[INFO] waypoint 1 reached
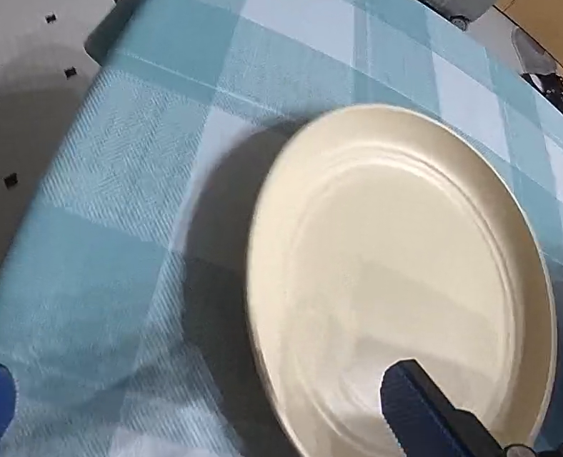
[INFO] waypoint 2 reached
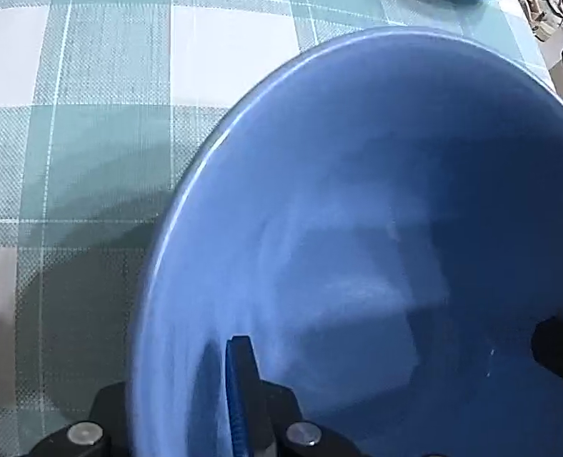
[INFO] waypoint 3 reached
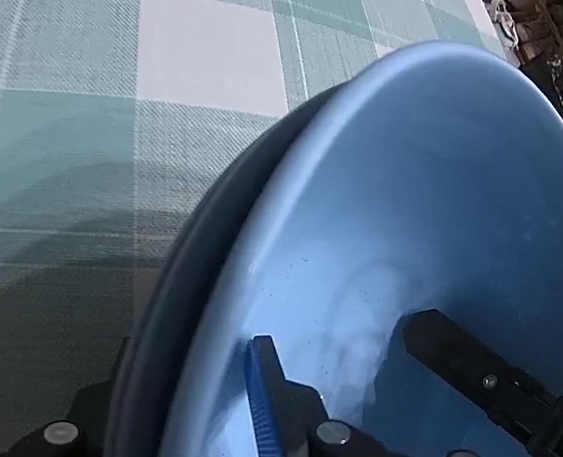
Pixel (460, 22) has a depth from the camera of 34cm.
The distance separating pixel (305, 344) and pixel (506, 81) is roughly 11cm.
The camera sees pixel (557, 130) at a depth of 12cm.
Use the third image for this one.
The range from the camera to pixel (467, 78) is 11cm.
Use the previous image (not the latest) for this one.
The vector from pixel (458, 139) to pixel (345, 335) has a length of 8cm.
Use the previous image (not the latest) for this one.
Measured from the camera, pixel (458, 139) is 15cm away.
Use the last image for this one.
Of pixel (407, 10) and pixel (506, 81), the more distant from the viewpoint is pixel (407, 10).
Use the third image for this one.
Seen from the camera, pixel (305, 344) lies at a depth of 15cm.
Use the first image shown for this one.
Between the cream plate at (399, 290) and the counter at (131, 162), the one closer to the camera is the counter.
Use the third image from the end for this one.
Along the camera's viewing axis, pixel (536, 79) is 138cm out.
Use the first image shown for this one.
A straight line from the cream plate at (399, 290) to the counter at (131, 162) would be 13cm long.
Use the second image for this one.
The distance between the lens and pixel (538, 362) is 15cm.
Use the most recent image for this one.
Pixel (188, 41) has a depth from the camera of 20cm.
